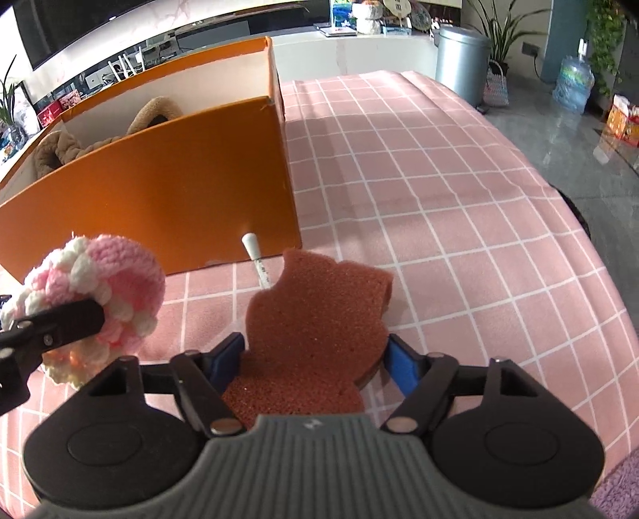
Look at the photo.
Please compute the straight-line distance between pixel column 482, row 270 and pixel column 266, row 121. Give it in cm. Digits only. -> 17.6
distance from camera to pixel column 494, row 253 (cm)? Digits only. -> 20.3
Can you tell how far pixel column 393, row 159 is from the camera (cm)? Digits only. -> 27.7
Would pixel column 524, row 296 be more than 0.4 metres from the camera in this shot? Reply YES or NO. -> NO
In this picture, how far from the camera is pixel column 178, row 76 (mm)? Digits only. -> 261
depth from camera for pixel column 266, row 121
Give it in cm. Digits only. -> 13.4
